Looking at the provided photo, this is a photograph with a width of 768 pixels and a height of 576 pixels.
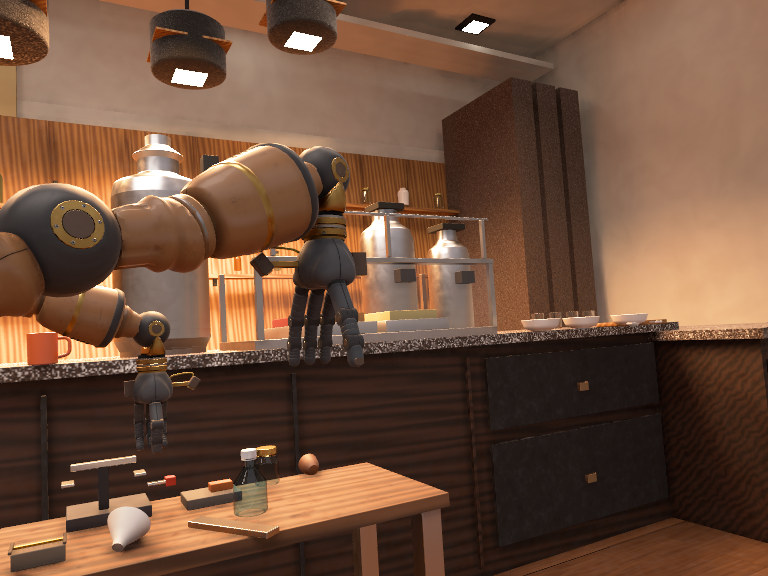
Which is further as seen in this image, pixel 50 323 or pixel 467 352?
pixel 467 352

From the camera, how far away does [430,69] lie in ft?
20.698

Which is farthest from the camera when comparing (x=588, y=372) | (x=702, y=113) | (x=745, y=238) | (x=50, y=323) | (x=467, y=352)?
(x=702, y=113)

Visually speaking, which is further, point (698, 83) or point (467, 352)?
point (698, 83)

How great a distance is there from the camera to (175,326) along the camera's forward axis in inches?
84.31

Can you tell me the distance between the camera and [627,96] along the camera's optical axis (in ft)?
17.348

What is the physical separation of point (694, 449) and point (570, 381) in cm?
81.7

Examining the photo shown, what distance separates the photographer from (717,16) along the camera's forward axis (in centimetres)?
454.9

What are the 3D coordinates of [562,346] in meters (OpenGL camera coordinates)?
(0.878, -0.288, -2.833)

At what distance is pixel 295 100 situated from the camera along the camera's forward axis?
216.58 inches

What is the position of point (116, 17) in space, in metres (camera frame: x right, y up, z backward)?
(-2.229, 2.254, -4.797)

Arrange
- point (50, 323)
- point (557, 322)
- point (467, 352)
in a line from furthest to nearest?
1. point (467, 352)
2. point (557, 322)
3. point (50, 323)

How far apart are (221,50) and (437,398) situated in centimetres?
276.5

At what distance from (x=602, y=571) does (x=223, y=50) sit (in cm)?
370.3

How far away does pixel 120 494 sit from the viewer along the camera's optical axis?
72.79 inches

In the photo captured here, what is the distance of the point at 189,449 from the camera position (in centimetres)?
196.2

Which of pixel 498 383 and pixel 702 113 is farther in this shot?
pixel 702 113

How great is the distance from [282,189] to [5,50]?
3.294 meters

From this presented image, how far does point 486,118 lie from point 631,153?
1.359 meters

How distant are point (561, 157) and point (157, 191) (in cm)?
423.8

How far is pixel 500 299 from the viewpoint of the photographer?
17.500 ft

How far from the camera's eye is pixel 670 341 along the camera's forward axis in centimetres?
309.0

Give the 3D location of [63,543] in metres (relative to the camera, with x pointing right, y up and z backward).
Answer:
(-0.552, -0.440, -0.992)
